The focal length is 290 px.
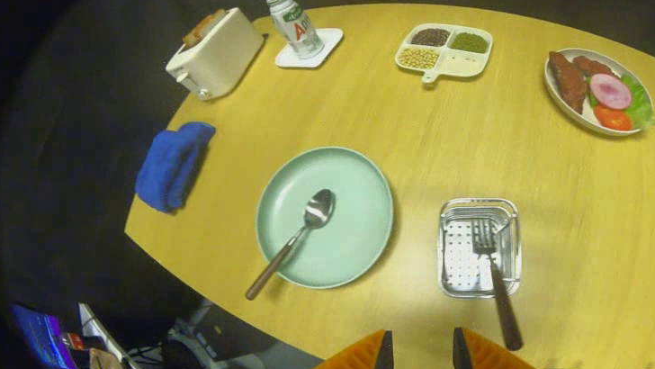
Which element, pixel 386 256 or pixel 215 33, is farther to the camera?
pixel 215 33

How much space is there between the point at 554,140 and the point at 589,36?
37.0 centimetres

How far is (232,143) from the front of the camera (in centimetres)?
54.5

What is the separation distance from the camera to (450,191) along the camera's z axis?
34.5cm

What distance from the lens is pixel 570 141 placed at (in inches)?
11.68

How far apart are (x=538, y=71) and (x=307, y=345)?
59.8 centimetres

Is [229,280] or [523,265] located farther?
[229,280]

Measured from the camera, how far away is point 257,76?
24.27 inches

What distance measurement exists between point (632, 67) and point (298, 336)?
78.9cm

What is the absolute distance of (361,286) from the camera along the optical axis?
1.130 feet

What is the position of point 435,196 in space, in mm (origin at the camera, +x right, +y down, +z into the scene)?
(134, 16, 350)

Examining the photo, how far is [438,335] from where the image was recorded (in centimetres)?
28.2

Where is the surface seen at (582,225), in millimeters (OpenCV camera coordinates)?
(297, 49, 250)

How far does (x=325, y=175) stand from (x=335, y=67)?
269 mm

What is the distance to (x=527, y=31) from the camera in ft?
1.354

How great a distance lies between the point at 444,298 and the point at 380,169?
0.211m

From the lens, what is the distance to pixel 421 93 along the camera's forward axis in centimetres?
42.9

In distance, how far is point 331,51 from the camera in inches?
22.12

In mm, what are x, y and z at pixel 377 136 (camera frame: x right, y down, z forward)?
(70, -81, 423)

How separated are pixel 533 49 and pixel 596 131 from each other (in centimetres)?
22.4

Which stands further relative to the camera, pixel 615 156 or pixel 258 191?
pixel 258 191
